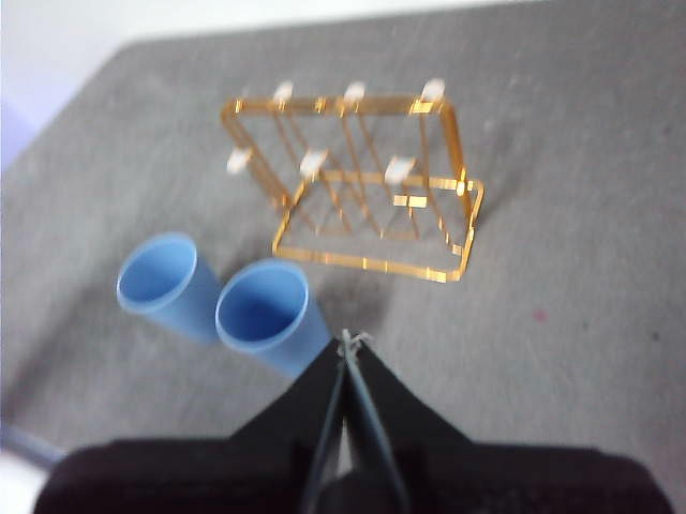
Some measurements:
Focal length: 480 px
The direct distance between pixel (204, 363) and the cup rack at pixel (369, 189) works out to 10.8 inches.
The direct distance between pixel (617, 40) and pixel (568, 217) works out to 11.1 inches.
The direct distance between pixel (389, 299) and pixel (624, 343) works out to 8.2 inches.
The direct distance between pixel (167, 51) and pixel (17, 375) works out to 25.9 inches.
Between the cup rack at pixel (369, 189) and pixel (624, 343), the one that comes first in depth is pixel (624, 343).
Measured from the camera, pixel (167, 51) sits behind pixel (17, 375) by 14.8 inches.
